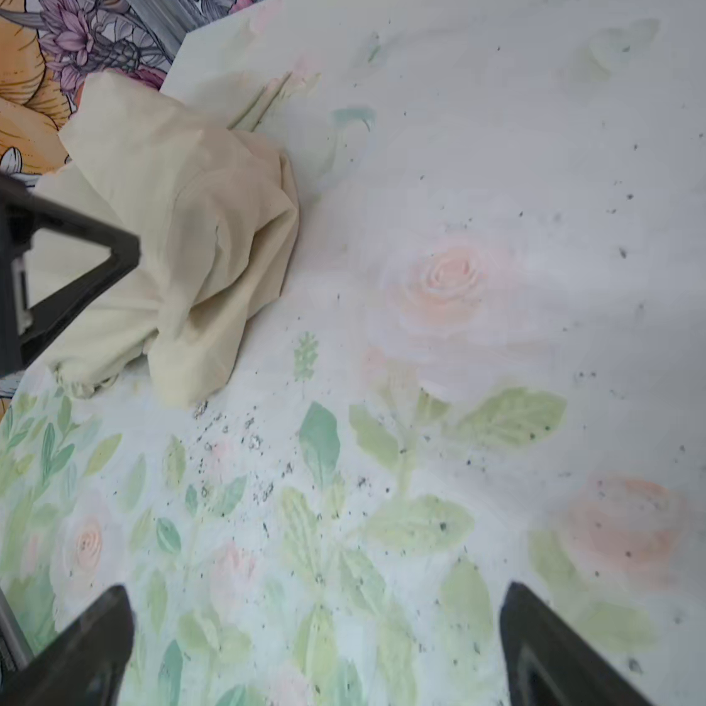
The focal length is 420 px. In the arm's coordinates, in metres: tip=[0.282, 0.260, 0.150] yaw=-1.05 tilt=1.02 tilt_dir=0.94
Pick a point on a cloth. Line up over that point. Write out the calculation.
Cloth: at (190, 183)
Going straight down, the gripper lands at: (476, 580)
Gap right in the picture ≈ -0.130 m
Gap up in the picture ≈ 0.233 m
Picture right, in the arm's axes = (cos(yaw), sin(yaw)) = (cos(-1.05), sin(-1.05)) = (0.498, -0.867)
Picture up, in the arm's axes = (-sin(yaw), cos(yaw)) = (0.867, 0.498)
Move = gap right × picture right + gap up × picture up = -0.130 × (0.498, -0.867) + 0.233 × (0.867, 0.498) = (0.137, 0.229) m
New position = tip + move = (0.282, 0.260) + (0.137, 0.229) = (0.419, 0.489) m
Distance to move = √(0.137² + 0.229²) = 0.267 m
Lined up before moving (within 0.02 m)? 0.267 ≥ 0.02, so no
